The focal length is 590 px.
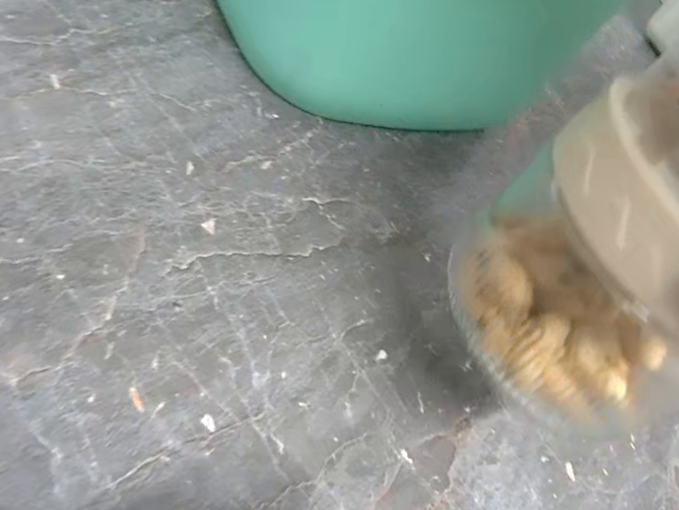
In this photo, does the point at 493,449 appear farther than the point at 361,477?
Yes

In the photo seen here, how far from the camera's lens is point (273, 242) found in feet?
0.70

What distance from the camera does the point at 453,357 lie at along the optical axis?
9.02 inches

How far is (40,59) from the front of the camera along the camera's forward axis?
0.676ft

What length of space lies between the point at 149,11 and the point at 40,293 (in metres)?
0.14

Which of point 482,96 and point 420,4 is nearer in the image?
point 420,4

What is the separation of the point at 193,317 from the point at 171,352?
0.01m

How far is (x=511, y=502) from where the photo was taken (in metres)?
0.21

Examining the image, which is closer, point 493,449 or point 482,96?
point 493,449

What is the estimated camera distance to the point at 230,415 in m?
0.17

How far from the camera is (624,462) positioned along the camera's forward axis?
0.808ft

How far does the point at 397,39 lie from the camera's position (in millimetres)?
233

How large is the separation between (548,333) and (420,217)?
0.10 m

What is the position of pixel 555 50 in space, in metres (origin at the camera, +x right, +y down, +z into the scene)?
(0.097, -0.086, 0.274)

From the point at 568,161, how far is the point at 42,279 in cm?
14.7

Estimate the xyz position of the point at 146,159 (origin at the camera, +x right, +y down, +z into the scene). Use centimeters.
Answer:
(-6.8, -3.1, 20.6)

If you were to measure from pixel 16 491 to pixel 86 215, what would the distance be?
80 millimetres

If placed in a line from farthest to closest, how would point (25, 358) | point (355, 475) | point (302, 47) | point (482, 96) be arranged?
point (482, 96), point (302, 47), point (355, 475), point (25, 358)

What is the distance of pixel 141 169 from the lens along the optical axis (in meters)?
0.20

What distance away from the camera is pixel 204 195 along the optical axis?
0.21 m

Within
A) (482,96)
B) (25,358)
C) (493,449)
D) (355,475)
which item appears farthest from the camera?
(482,96)

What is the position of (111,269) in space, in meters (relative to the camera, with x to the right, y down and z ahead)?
(-0.070, 0.004, 0.177)

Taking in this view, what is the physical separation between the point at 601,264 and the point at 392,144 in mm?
152
